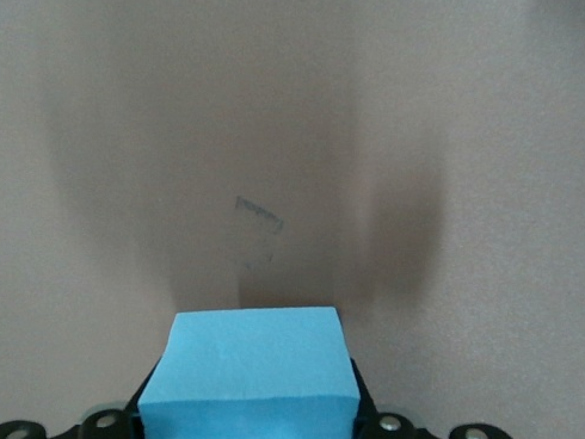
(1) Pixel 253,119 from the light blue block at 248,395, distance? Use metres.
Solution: 0.094
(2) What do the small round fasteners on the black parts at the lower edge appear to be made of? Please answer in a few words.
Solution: They appear to be metal.
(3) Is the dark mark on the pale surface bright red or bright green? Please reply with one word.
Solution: Grey
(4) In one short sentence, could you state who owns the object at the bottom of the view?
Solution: The photo does not show who owns it.
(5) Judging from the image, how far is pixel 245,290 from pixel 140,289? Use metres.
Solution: 0.045
